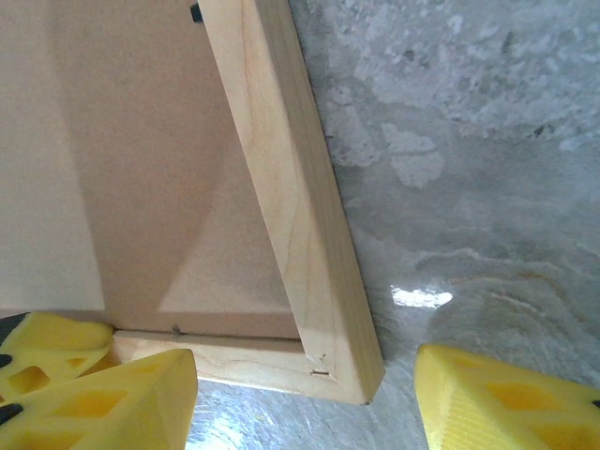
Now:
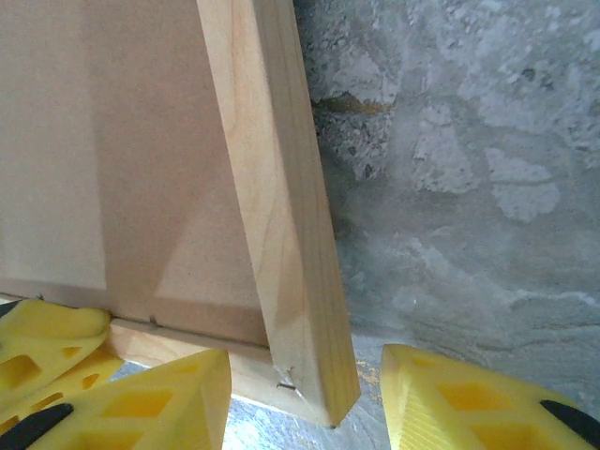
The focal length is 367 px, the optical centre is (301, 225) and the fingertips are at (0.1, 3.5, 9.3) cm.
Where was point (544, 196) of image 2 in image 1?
[431, 164]
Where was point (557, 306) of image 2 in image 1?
[451, 262]
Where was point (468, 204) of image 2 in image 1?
[372, 176]
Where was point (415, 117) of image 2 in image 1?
[322, 98]
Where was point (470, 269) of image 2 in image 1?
[379, 235]
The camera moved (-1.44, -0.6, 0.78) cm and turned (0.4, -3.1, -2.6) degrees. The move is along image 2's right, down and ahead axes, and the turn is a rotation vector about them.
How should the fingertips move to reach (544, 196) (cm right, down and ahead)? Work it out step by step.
Same point in image 1: (431, 164)
Lens distortion: small
Without the rotation = (431, 164) rotated by (-0.4, 3.1, 2.6) degrees = (456, 172)
Shift in x = 456 - 544 = -88 px
Pixels from centre = 456 - 301 = 155 px
Depth = (focal length × move right - pixels from centre × move ahead) / shift = (367 × (-1.44) - 155 × 0.78) / (-88) = (-528.48 - 120.9) / (-88) = -649.38 / (-88) = 7.4 cm
Right of the camera = (x - centre x) × depth / focal length = (544 - 301) × 7.4 / 367 = 4.9 cm
Down from the camera = (y - centre y) × depth / focal length = (196 - 225) × 7.4 / 367 = -0.6 cm
From the fingertips = (right, down, depth) - fingertips = (4.9, -0.6, 7.4) - (0.1, 3.5, 9.3) = (4.8, -4.1, -1.9) cm
If I closed now, would that point be between the fingertips? no
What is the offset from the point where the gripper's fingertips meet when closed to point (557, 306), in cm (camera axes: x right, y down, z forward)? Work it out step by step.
Same point in image 1: (451, 262)
Lens distortion: small
Without the rotation = (451, 262) rotated by (-0.4, 3.1, 2.6) degrees = (473, 273)
Shift in x = 473 - 557 = -84 px
Pixels from centre = 473 - 301 = 172 px
Depth = (focal length × move right - pixels from centre × move ahead) / shift = (367 × (-1.44) - 172 × 0.78) / (-84) = (-528.48 - 134.16) / (-84) = -662.64 / (-84) = 7.9 cm
Right of the camera = (x - centre x) × depth / focal length = (557 - 301) × 7.9 / 367 = 5.5 cm
Down from the camera = (y - centre y) × depth / focal length = (306 - 225) × 7.9 / 367 = 1.7 cm
From the fingertips = (right, down, depth) - fingertips = (5.5, 1.7, 7.9) - (0.1, 3.5, 9.3) = (5.4, -1.8, -1.4) cm
If I closed now, would that point be between the fingertips? no
